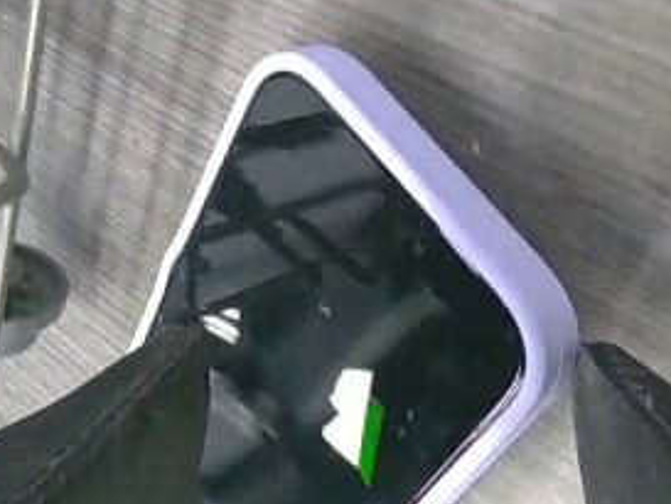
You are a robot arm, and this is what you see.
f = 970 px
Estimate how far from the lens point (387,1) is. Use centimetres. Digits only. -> 17.2
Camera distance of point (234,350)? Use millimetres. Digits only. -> 202
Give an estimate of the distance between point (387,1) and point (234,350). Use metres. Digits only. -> 0.078
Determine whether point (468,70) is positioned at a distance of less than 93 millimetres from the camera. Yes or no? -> no
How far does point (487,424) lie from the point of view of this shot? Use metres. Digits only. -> 0.159
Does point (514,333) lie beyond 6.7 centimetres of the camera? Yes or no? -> yes
